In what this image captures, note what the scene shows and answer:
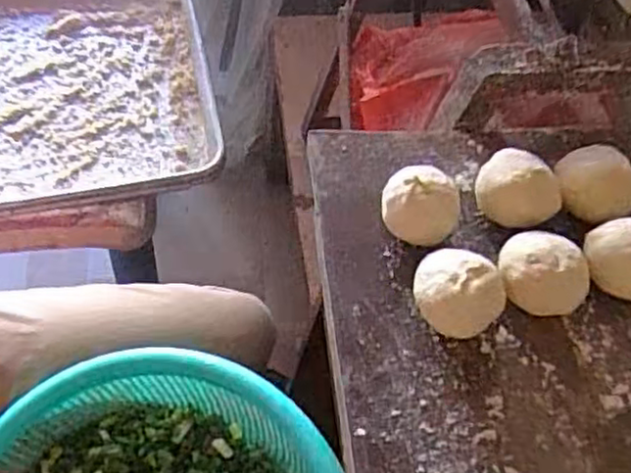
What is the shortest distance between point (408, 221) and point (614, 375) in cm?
14.4

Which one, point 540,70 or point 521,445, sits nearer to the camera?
point 521,445

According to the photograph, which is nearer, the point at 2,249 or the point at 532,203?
the point at 532,203

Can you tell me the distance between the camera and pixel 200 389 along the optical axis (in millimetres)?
499

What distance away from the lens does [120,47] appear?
89.7cm

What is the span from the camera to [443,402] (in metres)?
0.390

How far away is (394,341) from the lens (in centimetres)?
40.6

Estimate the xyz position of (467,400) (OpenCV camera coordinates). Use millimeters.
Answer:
(82, 89, 393)

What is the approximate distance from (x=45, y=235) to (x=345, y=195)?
0.471 metres

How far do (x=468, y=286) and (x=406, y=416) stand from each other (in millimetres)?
79

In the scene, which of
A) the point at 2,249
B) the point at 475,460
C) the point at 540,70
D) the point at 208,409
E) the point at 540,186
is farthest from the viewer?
the point at 2,249

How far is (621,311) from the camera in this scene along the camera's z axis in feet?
1.415

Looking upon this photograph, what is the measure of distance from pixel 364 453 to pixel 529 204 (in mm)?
182

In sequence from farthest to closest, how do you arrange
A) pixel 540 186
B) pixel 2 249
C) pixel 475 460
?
pixel 2 249, pixel 540 186, pixel 475 460

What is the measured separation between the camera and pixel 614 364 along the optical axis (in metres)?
0.417

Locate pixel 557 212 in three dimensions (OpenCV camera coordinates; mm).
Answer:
(149, -17, 437)

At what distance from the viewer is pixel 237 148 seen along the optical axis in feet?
4.245

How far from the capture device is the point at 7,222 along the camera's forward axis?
0.742 m

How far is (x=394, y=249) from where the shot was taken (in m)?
0.435

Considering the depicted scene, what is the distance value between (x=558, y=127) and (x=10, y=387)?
442 millimetres

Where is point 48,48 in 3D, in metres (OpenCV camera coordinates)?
(-0.370, -0.260, 0.882)

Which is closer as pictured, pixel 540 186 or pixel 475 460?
pixel 475 460

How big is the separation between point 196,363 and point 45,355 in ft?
0.395
